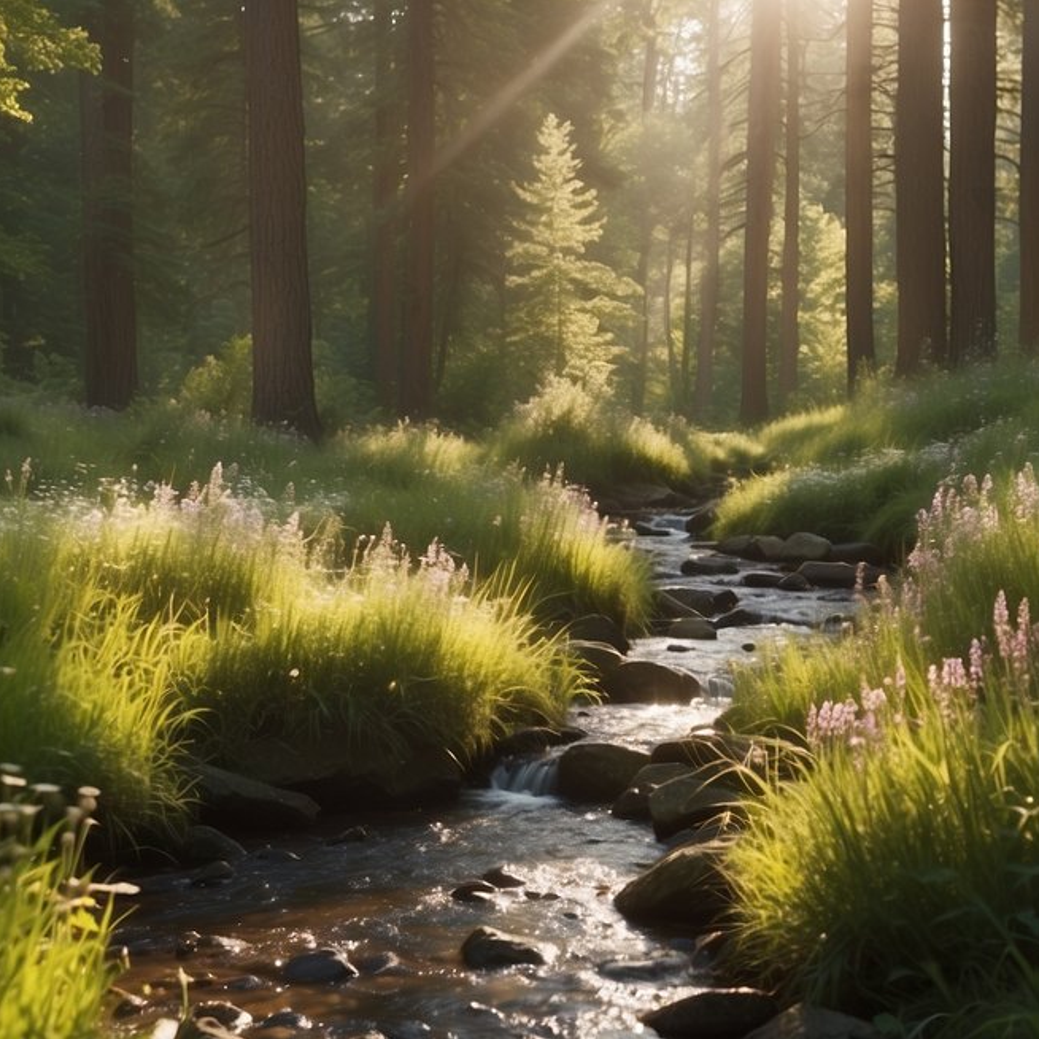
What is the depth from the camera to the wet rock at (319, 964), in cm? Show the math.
Edges: (279, 973), (356, 969)
Actual size parallel to the image plane ~ 24.5 cm
Apparent size = sqrt((356 - 279)**2 + (973 - 969)**2) = 77 px
Focal length ~ 1460 px
Distance from the camera = focal length * actual size / apparent size = 1460 * 24.5 / 77 = 464.5 cm
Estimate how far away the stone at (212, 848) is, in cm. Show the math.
Edges: (177, 849), (245, 849)
Actual size parallel to the image plane ~ 27.4 cm
Apparent size = 245 - 177 = 68 px
Distance from the camera = focal length * actual size / apparent size = 1460 * 27.4 / 68 = 588.3 cm
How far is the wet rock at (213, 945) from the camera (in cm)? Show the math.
Edges: (174, 947), (252, 947)
Actual size parallel to the image plane ~ 26.0 cm
Apparent size = 252 - 174 = 78 px
Distance from the camera = focal length * actual size / apparent size = 1460 * 26.0 / 78 = 486.7 cm
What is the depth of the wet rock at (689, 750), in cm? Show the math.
Edges: (651, 750), (729, 750)
Actual size parallel to the image plane ~ 36.3 cm
Apparent size = 729 - 651 = 78 px
Distance from the camera = focal length * actual size / apparent size = 1460 * 36.3 / 78 = 679.5 cm
